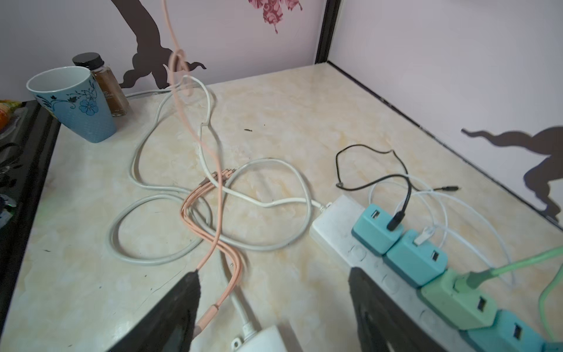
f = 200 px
To move the cup farther from the middle of the picture, which way would it have to go, right or left?
(A) left (B) right
Answer:
A
Is it false or true that the cup lies on the side of the short power strip opposite the left?
(A) true (B) false
Answer:
B
